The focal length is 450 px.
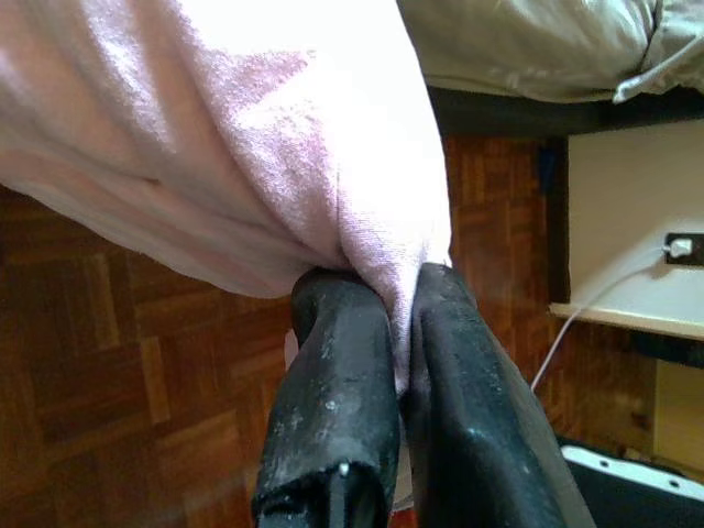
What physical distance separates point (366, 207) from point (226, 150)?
27 millimetres

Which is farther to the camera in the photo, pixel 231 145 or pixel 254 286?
pixel 254 286

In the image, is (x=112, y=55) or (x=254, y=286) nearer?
(x=112, y=55)

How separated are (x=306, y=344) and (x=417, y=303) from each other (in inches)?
0.78

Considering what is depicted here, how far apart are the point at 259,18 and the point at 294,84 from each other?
0.040 feet

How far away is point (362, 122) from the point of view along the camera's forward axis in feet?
0.25

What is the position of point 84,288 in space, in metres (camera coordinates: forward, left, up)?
(0.636, 0.378, -0.043)

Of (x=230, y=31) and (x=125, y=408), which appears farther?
(x=125, y=408)

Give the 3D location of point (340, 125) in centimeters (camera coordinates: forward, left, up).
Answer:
(7.3, 0.1, 2.2)

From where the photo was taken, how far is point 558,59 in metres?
0.62

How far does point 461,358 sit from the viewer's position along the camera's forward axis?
61 mm

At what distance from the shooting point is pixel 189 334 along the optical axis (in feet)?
2.41

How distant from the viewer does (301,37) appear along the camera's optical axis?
74mm

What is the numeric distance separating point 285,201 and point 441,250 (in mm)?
31

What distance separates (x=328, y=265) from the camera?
0.08 m

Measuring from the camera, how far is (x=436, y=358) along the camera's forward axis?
0.06 m

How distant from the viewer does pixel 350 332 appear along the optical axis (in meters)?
0.06
